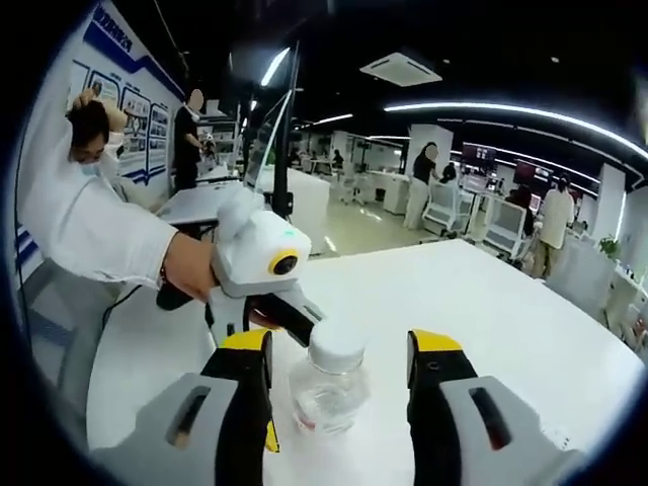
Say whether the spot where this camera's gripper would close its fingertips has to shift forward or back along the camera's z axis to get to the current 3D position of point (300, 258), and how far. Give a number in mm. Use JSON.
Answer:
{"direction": "forward", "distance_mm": 43}

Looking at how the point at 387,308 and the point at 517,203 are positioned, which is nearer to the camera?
the point at 387,308

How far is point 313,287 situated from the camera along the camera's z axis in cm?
44.1

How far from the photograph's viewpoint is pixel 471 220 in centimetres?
295.8

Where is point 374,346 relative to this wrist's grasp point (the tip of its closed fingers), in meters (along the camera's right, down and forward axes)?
(0.051, 0.118, 0.175)

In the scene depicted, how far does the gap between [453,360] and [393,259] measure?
21.61 inches

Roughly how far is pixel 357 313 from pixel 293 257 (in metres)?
0.259

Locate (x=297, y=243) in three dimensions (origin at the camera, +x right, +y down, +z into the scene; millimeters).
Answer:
(-29, 5, 162)

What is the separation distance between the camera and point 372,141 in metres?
5.157

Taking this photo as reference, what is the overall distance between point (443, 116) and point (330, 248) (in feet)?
15.801

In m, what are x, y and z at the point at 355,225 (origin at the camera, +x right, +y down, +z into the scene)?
(0.322, -0.180, 3.275)

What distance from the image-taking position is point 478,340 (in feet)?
0.991

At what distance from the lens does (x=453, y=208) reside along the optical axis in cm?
243.6

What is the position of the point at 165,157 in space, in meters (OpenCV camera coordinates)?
(-3.260, -1.531, 2.937)

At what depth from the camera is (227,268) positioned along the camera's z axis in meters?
0.146

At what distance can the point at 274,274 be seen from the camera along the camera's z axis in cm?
16.4

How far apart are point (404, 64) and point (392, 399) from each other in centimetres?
323.4

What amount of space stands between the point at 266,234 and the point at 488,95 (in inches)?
175.87

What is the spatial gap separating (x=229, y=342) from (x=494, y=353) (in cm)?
41.8

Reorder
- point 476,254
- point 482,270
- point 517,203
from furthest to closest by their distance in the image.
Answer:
point 517,203, point 476,254, point 482,270

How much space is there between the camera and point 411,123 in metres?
5.027

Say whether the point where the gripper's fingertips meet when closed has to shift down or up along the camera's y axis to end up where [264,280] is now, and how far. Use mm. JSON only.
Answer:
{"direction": "up", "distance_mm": 20}

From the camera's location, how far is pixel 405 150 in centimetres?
512.9

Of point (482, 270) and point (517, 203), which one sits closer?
point (482, 270)

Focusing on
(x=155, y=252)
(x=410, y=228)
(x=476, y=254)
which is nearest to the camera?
(x=155, y=252)

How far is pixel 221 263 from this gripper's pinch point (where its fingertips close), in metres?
0.110
